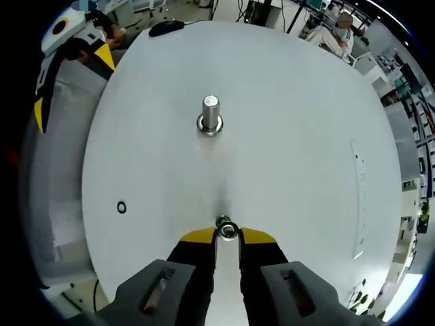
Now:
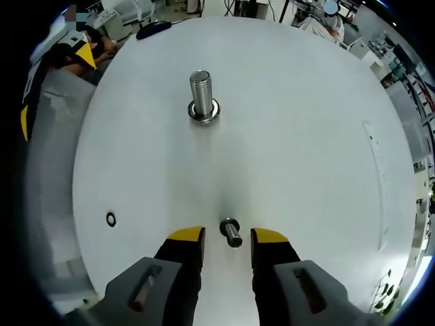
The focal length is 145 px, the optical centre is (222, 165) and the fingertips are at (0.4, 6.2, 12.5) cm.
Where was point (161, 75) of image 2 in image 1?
[172, 79]
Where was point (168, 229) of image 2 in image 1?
[175, 226]
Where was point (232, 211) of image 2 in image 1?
[226, 212]
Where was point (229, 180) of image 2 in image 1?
[225, 186]
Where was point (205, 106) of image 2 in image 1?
[212, 122]
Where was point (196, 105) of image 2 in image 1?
[203, 120]
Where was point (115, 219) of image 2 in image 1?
[125, 208]
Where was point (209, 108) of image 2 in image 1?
[214, 124]
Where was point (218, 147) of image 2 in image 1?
[219, 156]
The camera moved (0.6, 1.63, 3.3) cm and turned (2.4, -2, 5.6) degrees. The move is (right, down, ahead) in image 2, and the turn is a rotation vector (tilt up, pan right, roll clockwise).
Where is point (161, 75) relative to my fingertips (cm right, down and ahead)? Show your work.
Match in image 1: (172, 79)
Lens distortion: too large to triangulate
Depth by eye ≈ 18.6 cm
Right of the camera ≈ -10.0 cm
Down from the camera ≈ -14.8 cm
Offset = (right, down, depth) - fingertips = (-10.0, -14.8, 18.6) - (0.4, 6.2, 12.5) = (-10.4, -21.0, 6.1) cm
Is that point where the fingertips would close? no
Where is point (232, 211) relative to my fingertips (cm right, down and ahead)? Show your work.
Match in image 1: (226, 212)
Lens distortion: small
Corrected for the turn = (226, 212) rotated by (-2.4, 2, -5.6) degrees = (236, 218)
Disparity in y = 218 - 211 = 7 px, too small to triangulate
Depth by eye ≈ 14.0 cm
Right of the camera ≈ 1.0 cm
Down from the camera ≈ 4.6 cm
Offset = (right, down, depth) - fingertips = (1.0, 4.6, 14.0) - (0.4, 6.2, 12.5) = (0.6, -1.6, 1.5) cm
Is that point where the fingertips would close? maybe
